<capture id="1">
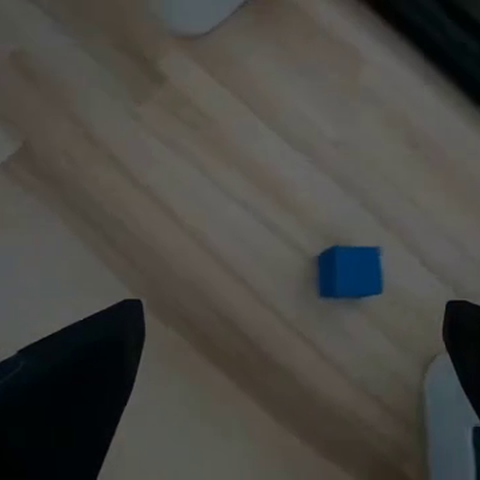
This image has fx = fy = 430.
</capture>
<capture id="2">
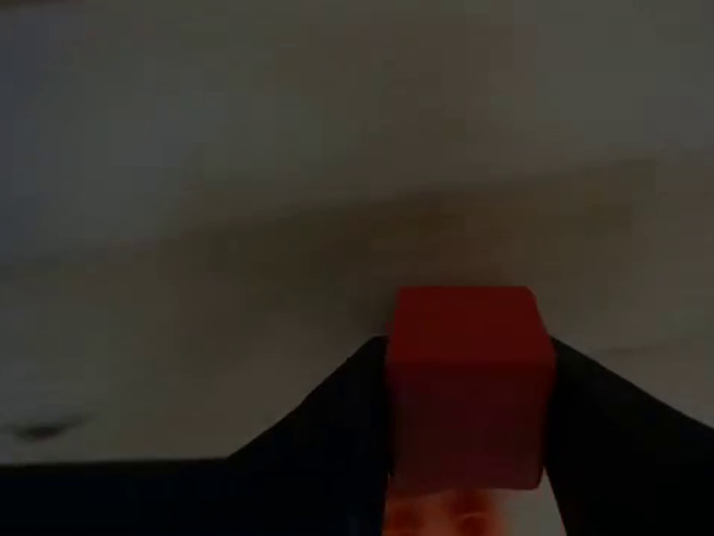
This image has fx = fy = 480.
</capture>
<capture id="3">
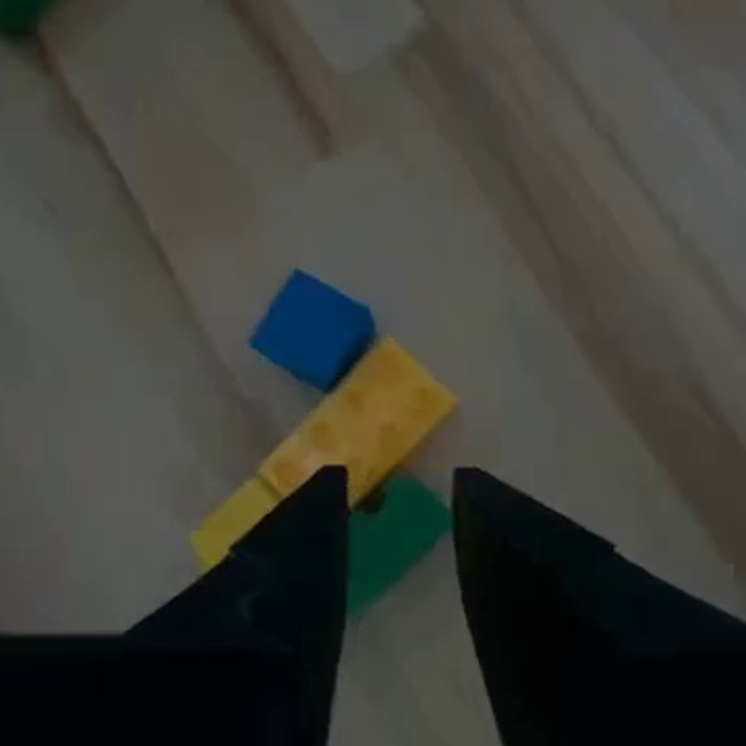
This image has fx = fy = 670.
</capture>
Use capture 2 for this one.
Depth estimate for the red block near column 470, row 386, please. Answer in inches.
Around 3.4 in.
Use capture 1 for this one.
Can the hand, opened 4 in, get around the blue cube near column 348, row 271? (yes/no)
Yes
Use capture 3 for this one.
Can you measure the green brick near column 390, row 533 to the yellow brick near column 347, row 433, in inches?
Somewhere around 1.4 in.
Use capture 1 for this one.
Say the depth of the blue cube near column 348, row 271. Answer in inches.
Close to 10.1 in.
